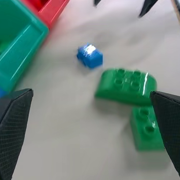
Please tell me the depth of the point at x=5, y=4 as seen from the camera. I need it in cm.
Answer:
22.0
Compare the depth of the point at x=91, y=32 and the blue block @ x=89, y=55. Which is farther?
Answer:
point at x=91, y=32
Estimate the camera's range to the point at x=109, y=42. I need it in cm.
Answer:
26.9
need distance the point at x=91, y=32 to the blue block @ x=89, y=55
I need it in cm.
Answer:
8.6
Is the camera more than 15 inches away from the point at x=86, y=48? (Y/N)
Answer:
N
